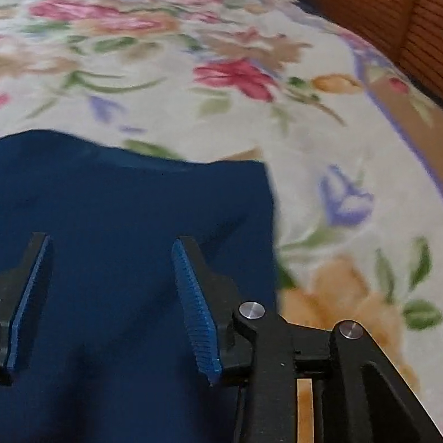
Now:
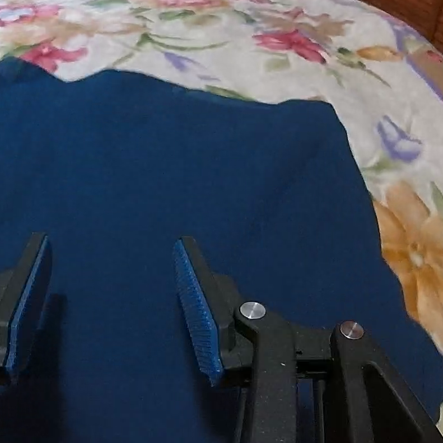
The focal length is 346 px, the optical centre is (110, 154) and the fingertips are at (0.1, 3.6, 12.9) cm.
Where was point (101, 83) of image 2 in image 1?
[8, 148]
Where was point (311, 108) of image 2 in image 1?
[238, 172]
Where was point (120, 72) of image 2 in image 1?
[31, 133]
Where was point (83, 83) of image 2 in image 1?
out of view
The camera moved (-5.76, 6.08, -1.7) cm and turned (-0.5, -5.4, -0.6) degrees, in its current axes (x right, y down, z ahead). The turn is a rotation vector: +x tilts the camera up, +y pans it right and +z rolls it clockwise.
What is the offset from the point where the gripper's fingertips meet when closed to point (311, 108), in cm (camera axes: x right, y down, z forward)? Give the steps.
In image 1: (238, 172)
Lens distortion: too large to triangulate
Depth by eye ≈ 28.4 cm
Right of the camera ≈ 18.9 cm
Down from the camera ≈ -4.3 cm
From the fingertips = (right, down, depth) - fingertips = (18.9, -4.3, 28.4) - (0.1, 3.6, 12.9) = (18.8, -7.9, 15.5) cm
Between the fingers? no
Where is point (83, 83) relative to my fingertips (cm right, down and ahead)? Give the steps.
In image 1: out of view, so can't triangulate
Depth by eye ≈ 31.0 cm
Right of the camera = (x - centre x) · depth / focal length = (83 - 110) · 31.0 / 346 = -2.4 cm
Down from the camera = (y - centre y) · depth / focal length = (83 - 154) · 31.0 / 346 = -6.4 cm
From the fingertips = (right, down, depth) - fingertips = (-2.4, -6.4, 31.0) - (0.1, 3.6, 12.9) = (-2.5, -10.0, 18.1) cm
Between the fingers? no
